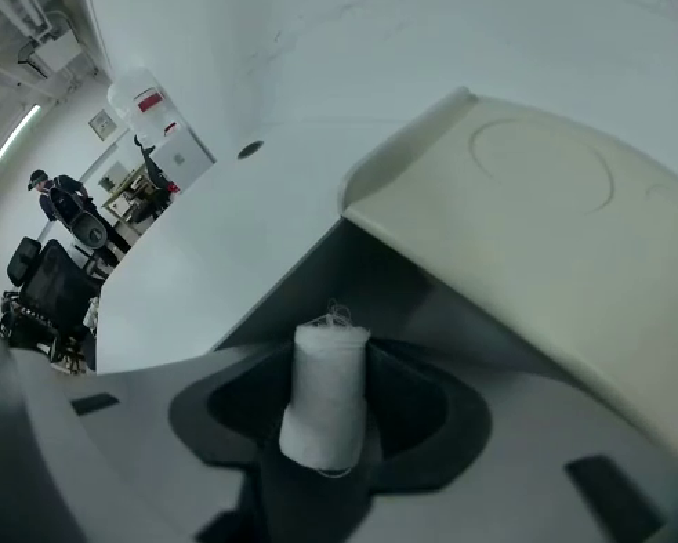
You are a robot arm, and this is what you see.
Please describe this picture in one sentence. A gripper holds a white roll with loose threads at one end over a white table, next to a cream-coloured plastic object, with a person, an office chair and a water dispenser in the background.
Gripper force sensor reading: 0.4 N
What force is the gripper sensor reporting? The gripper force sensor reads 0.4 N.
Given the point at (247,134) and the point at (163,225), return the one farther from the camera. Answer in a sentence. My answer is the point at (247,134).
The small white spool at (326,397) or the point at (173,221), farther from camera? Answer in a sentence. That would be the point at (173,221).
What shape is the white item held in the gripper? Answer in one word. Cylindrical
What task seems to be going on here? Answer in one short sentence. The gripper seems to be picking up or moving a white roll at a table.
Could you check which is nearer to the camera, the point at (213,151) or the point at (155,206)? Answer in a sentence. The point at (213,151) is in front.
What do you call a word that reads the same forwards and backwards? A palindrome
